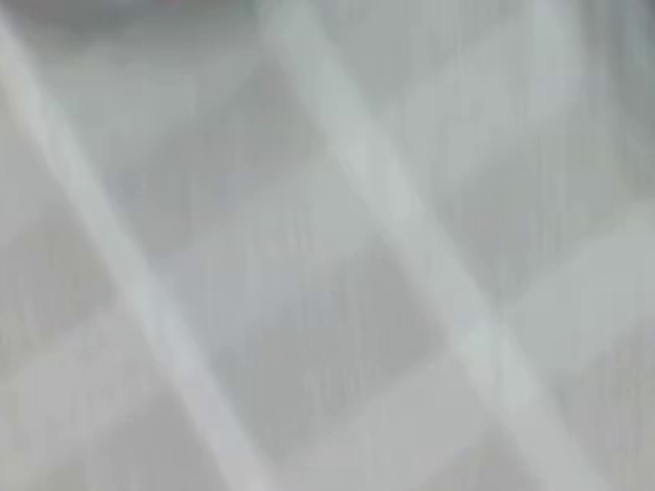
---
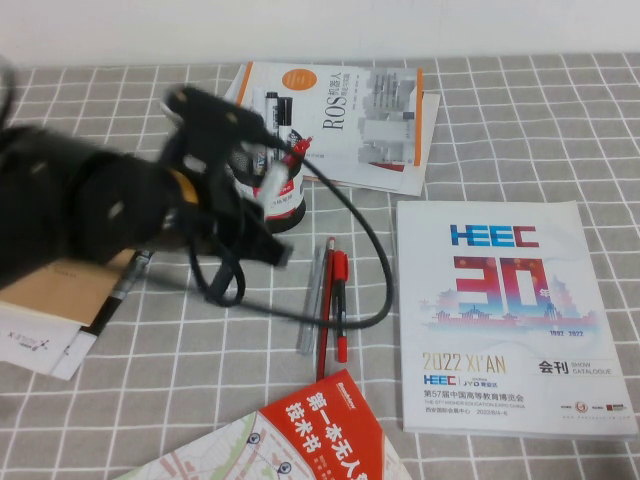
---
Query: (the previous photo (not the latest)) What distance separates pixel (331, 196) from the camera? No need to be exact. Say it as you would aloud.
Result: Eleven inches.
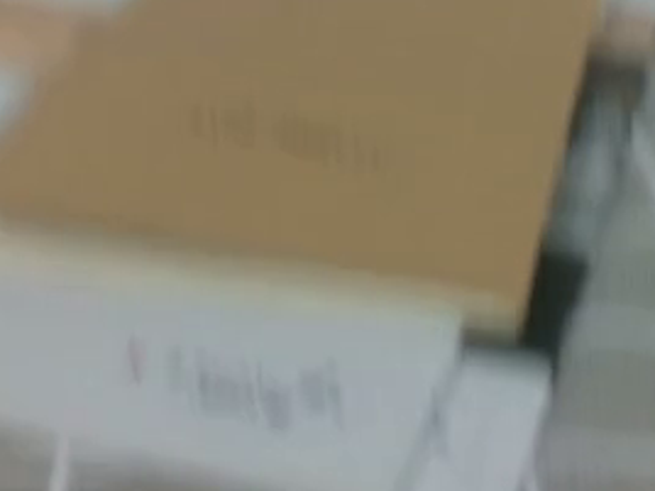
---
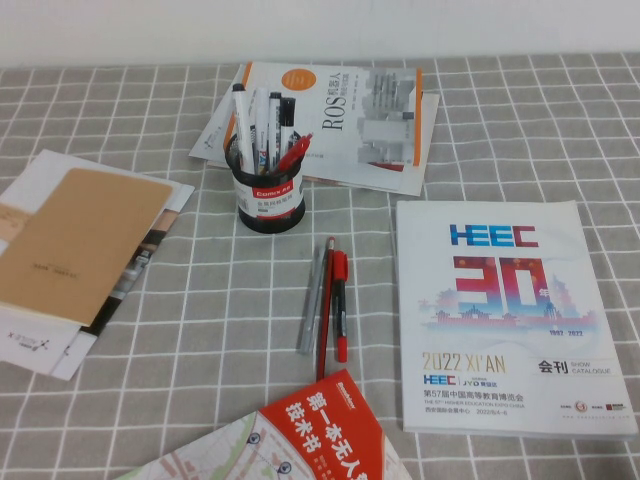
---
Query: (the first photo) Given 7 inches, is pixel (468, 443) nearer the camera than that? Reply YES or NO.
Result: NO.
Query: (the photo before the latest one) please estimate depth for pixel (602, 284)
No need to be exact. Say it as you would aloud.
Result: Fourteen inches.
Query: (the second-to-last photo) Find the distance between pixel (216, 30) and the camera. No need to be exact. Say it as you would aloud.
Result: Seventeen inches.
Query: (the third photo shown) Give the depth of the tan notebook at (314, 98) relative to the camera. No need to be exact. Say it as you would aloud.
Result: Sixteen inches.
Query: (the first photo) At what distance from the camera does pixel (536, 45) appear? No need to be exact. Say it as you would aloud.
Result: Eleven inches.
